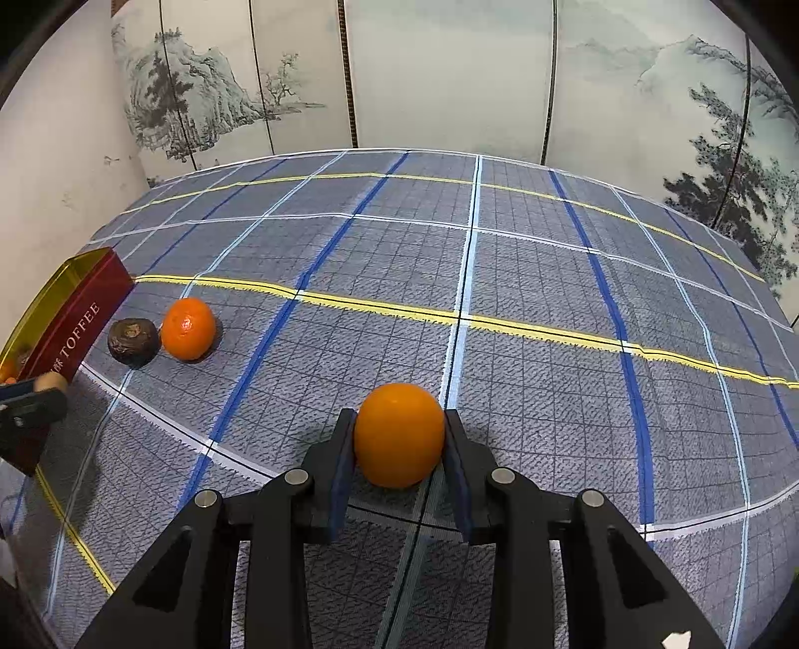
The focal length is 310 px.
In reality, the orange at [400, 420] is 3.0 centimeters wide.
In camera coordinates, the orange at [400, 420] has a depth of 9.7 centimeters.
